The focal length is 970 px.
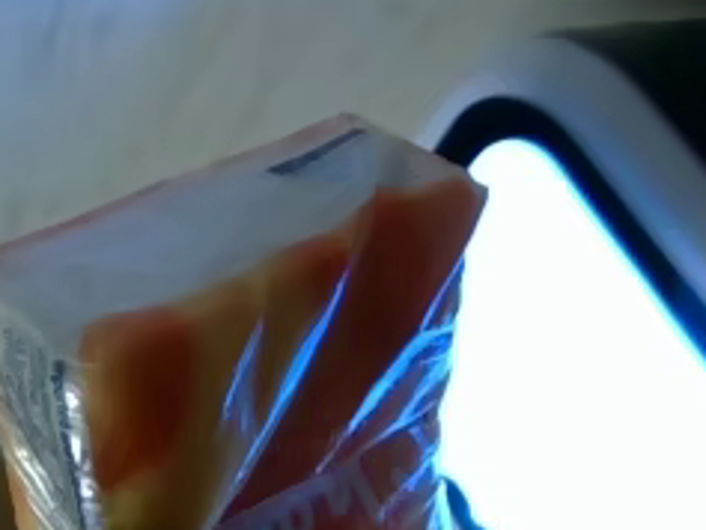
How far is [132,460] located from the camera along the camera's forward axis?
8.4cm

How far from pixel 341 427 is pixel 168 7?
0.361 feet

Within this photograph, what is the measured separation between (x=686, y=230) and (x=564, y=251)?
0.060 ft

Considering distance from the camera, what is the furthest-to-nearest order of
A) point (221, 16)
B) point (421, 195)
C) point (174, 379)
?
point (221, 16)
point (421, 195)
point (174, 379)

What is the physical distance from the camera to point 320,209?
4.08 inches

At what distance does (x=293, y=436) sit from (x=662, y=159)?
5.9 centimetres

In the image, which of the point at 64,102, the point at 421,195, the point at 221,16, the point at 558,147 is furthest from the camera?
the point at 64,102

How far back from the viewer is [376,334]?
0.107 metres

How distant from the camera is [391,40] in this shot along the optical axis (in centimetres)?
21.7

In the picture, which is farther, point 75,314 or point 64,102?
point 64,102

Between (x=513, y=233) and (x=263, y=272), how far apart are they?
6.3 cm

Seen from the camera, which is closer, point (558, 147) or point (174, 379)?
point (174, 379)

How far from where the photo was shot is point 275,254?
0.311 ft

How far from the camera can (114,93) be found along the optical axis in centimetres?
21.7

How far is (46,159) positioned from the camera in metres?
0.245

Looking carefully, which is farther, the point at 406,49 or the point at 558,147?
the point at 406,49

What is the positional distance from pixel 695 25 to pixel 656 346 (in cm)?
4.8

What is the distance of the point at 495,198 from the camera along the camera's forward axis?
0.486ft

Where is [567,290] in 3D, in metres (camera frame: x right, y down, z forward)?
(0.028, 0.004, 0.142)

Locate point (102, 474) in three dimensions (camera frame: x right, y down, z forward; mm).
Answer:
(-22, 19, 84)

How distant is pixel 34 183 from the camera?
0.851ft

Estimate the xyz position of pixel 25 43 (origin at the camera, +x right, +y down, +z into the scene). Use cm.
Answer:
(-6.7, -4.6, 19.0)
